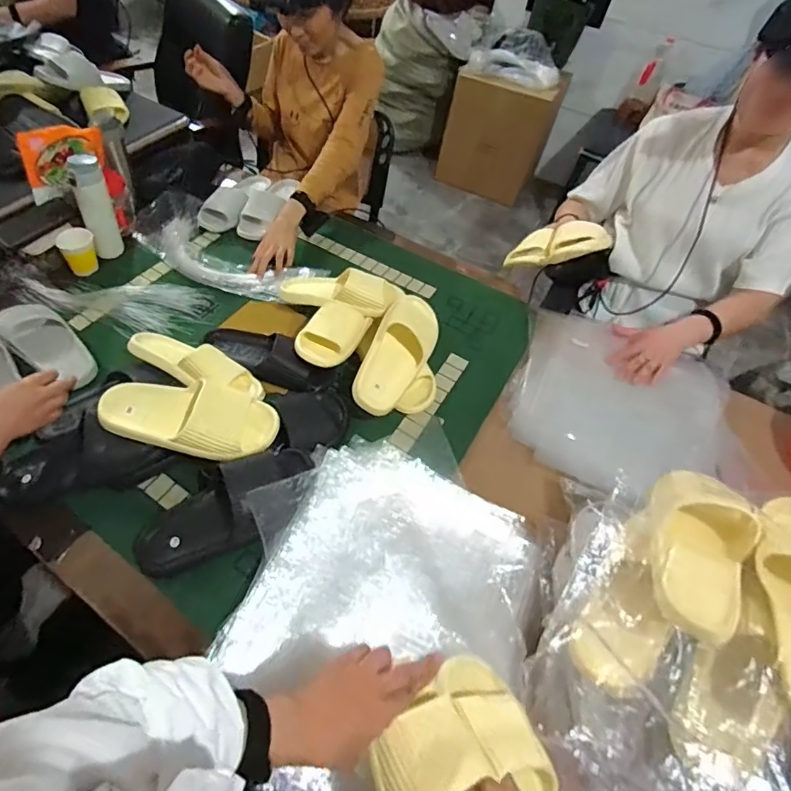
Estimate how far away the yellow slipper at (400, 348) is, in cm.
89.6
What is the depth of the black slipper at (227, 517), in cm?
74.1
